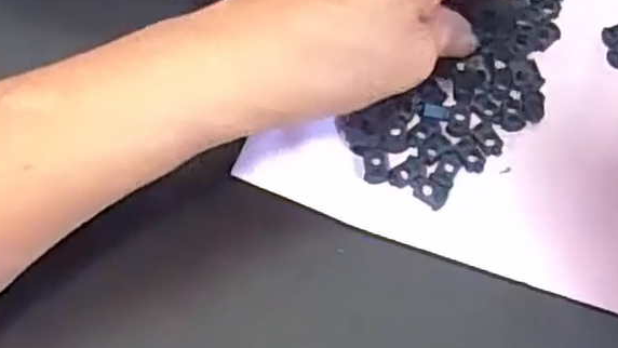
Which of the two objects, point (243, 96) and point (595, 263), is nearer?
point (243, 96)

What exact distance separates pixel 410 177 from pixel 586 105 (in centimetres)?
9.1

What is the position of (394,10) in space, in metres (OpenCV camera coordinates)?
(0.030, -0.057, 0.257)

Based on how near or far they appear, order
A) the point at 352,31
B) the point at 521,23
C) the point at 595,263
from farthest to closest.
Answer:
the point at 521,23
the point at 595,263
the point at 352,31

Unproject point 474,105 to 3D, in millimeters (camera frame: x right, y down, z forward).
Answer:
(73, -30, 324)

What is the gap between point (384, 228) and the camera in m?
0.309

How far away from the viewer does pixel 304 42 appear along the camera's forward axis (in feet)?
0.845

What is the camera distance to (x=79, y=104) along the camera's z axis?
24.7cm

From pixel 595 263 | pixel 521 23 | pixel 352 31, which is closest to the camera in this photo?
pixel 352 31

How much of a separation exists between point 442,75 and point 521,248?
8.4 centimetres

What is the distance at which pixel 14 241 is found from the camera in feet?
0.833

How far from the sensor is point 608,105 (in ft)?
1.082

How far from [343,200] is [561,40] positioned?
0.423 ft

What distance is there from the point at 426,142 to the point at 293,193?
60 mm

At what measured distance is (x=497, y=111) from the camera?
12.74 inches

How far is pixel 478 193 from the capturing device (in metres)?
0.312

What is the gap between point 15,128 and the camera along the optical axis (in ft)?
0.803

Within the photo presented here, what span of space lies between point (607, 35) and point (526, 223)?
103 millimetres

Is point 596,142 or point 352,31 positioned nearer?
point 352,31

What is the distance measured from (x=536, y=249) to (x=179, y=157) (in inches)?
5.81

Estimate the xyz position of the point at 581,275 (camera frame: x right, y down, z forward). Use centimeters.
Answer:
(11.0, 4.1, 29.7)

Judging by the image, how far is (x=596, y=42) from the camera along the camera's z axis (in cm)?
33.8

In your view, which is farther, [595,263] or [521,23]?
[521,23]
